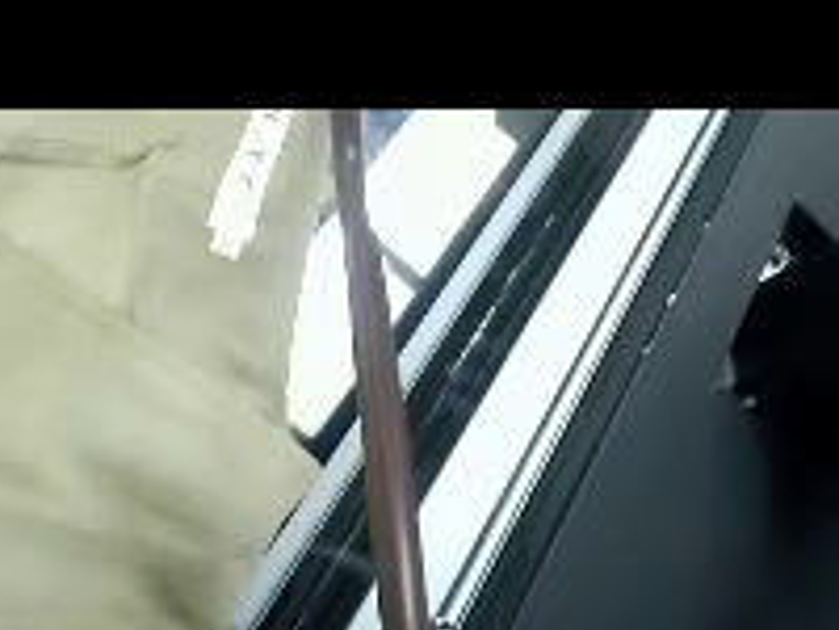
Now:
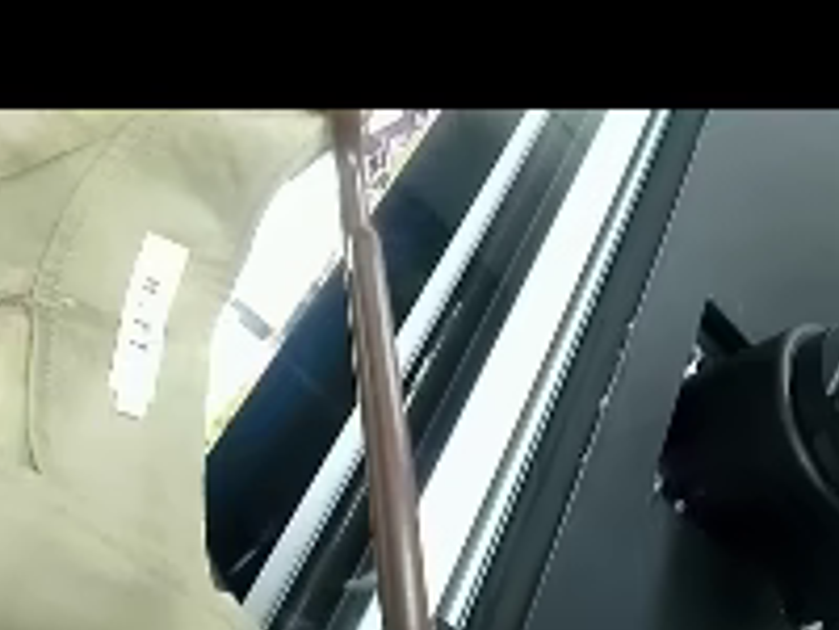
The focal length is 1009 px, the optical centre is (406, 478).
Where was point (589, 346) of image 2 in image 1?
[663, 247]
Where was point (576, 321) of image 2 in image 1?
[654, 224]
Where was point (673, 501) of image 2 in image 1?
[743, 397]
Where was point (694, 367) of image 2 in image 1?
[771, 270]
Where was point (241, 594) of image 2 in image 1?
[316, 457]
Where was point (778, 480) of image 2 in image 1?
out of view
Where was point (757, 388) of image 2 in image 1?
[825, 284]
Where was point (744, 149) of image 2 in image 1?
out of view
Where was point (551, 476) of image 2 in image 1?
[614, 366]
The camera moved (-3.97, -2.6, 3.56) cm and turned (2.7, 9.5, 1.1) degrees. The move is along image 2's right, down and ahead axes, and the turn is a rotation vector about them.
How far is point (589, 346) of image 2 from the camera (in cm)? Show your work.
In image 1: (663, 247)
Lens distortion: small
Without the rotation = (663, 247) rotated by (-2.7, -9.5, -1.1) degrees = (485, 299)
Disparity in x = 485 - 589 = -104 px
Pixels from centre = 485 - 406 = 79 px
Depth = (focal length * move right - pixels from centre * move ahead) / disparity = (1009 * (-3.97) - 79 * 3.56) / (-104) = (-4005.73 - 281.24) / (-104) = -4286.97 / (-104) = 41.2 cm
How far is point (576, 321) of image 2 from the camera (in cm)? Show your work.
In image 1: (654, 224)
Lens distortion: small
Without the rotation = (654, 224) rotated by (-2.7, -9.5, -1.1) degrees = (476, 277)
Disparity in x = 476 - 576 = -100 px
Pixels from centre = 476 - 406 = 70 px
Depth = (focal length * move right - pixels from centre * move ahead) / disparity = (1009 * (-3.97) - 70 * 3.56) / (-100) = (-4005.73 - 249.2) / (-100) = -4254.93 / (-100) = 42.5 cm
